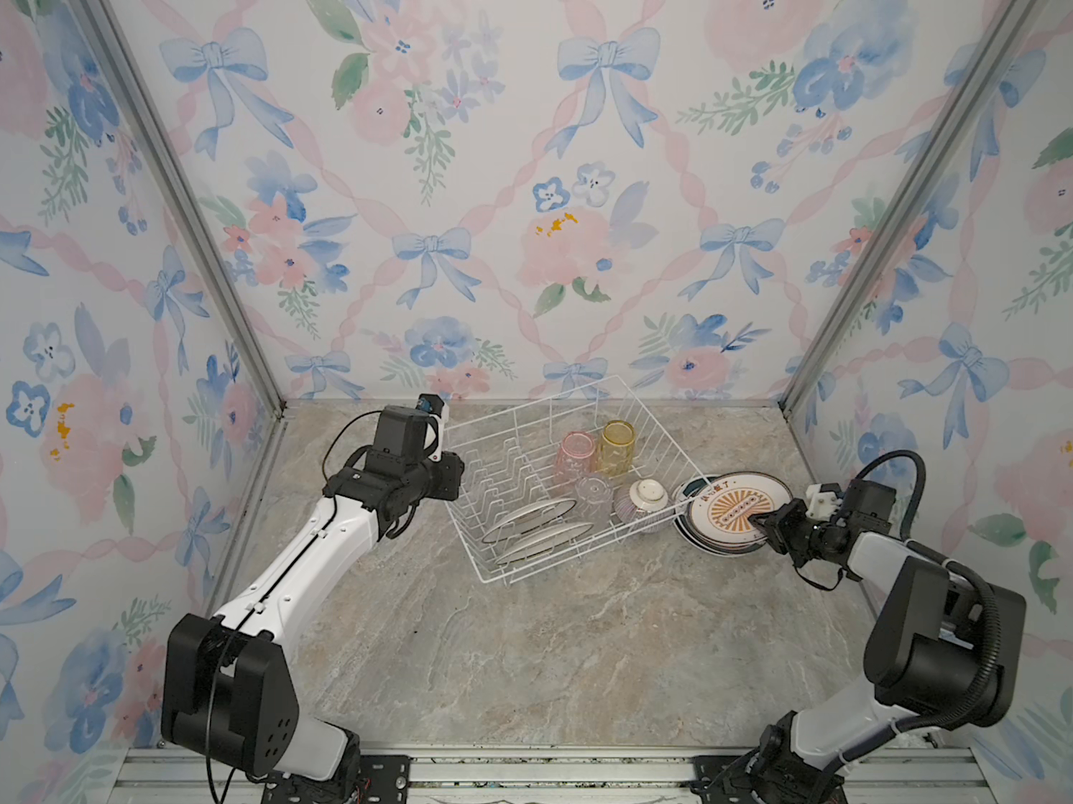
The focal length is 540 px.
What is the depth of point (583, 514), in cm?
96.6
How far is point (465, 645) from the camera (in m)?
0.89
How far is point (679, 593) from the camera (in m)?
0.94
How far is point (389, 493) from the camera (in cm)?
59.7
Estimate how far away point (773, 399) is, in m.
1.26
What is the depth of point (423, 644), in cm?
88.4
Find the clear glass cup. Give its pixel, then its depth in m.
(588, 502), 0.932 m
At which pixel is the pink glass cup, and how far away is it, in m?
(577, 457), 0.988 m
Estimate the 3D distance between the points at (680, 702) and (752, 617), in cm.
20.5
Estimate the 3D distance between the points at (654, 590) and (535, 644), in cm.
23.5
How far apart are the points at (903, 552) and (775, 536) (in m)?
0.27
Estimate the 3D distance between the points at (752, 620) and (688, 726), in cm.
21.7
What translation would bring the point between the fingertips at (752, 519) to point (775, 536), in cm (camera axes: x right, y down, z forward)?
-0.6, 1.6, -9.2
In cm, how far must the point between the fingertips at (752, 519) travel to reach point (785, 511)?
10.2
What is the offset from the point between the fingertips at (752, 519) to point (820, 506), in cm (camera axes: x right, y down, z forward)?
7.7, -3.1, -7.3
